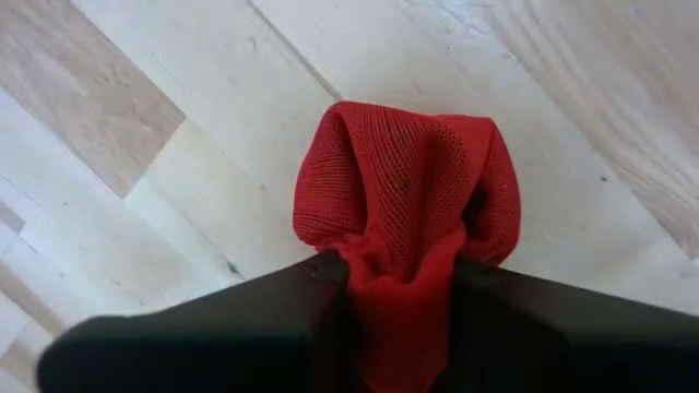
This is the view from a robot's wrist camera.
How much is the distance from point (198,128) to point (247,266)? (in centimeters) 5.3
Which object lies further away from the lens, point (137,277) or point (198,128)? point (137,277)
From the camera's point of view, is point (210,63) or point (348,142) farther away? point (210,63)
